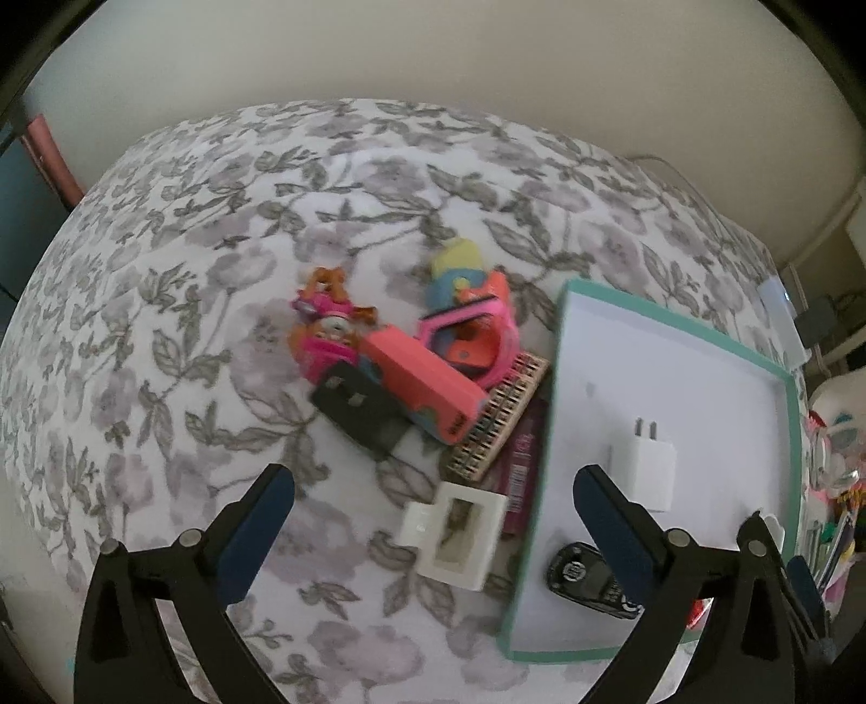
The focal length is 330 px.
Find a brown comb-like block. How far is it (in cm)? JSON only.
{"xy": [498, 423], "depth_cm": 17.9}
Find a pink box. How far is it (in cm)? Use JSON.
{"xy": [422, 385], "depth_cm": 16.8}
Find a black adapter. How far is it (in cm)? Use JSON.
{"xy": [363, 412], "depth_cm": 14.7}
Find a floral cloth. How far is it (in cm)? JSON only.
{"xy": [217, 271], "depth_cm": 23.4}
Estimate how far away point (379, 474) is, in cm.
18.5
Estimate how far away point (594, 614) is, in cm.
15.2
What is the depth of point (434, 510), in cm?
15.4
